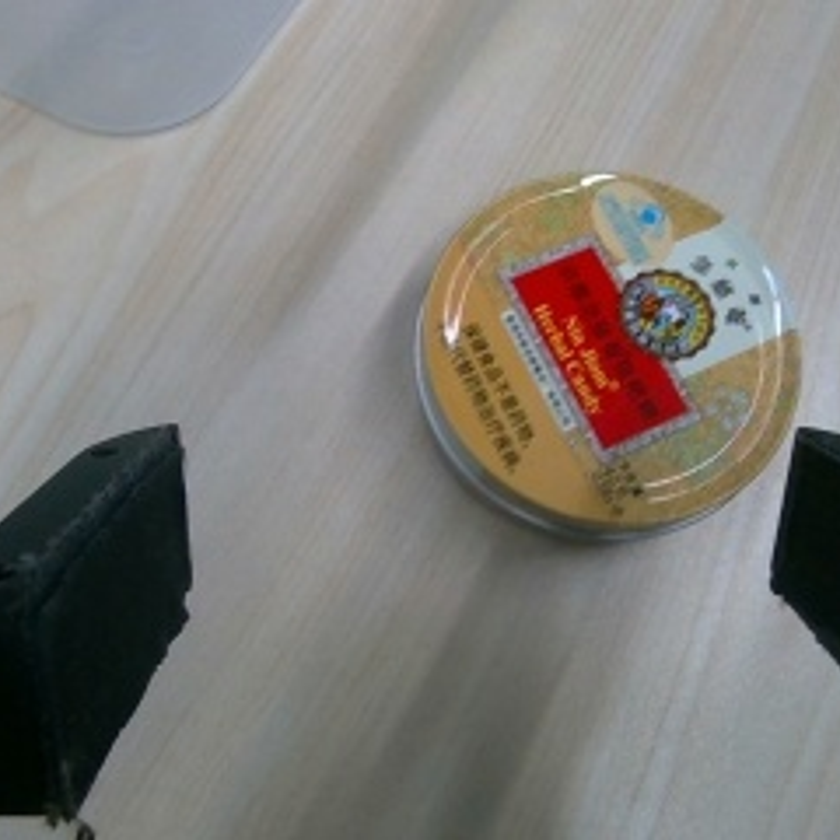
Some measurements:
Input: What width must the gripper clear to close on the round candy tin at (610,334)?
1: 5 inches
2: 3 inches
Output: 2
